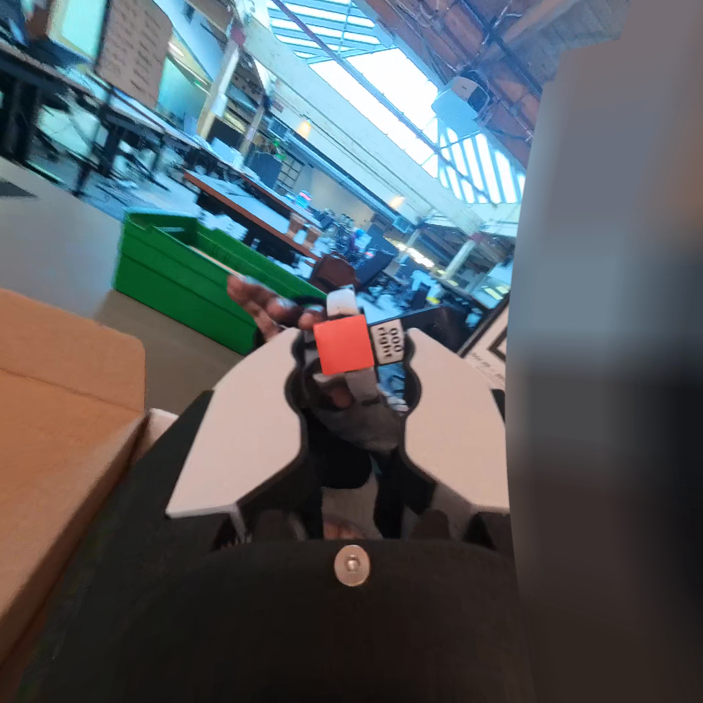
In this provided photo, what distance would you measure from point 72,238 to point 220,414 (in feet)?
1.801

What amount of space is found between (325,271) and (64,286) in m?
1.822

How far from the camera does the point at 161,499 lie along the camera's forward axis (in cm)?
6.3

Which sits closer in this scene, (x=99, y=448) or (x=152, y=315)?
(x=99, y=448)

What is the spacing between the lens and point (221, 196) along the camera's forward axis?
153.7 cm

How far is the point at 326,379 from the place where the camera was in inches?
7.84

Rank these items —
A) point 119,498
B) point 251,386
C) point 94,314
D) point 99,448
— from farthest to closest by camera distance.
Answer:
point 94,314, point 99,448, point 251,386, point 119,498

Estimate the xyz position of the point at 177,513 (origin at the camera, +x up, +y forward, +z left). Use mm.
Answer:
(-32, 61, 35)

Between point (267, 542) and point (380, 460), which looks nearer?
point (267, 542)

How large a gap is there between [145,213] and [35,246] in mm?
134

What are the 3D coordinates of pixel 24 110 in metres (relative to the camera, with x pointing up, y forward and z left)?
(1.725, 2.240, 2.344)

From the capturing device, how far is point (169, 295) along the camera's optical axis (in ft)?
1.313

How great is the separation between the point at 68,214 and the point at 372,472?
0.622 m

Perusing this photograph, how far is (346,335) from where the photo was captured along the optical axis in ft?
0.485

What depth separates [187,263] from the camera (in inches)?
14.92

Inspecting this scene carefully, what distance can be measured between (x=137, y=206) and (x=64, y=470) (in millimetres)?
3877

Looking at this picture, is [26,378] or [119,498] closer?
[119,498]

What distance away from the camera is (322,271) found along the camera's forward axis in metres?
2.103

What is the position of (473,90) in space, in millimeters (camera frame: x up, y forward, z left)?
(2617, 3091, -1228)

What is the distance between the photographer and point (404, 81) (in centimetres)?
430.0

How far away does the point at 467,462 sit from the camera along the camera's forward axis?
7.0cm

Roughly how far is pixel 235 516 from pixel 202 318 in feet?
1.325

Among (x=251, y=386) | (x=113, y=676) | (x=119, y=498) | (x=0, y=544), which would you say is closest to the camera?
(x=113, y=676)
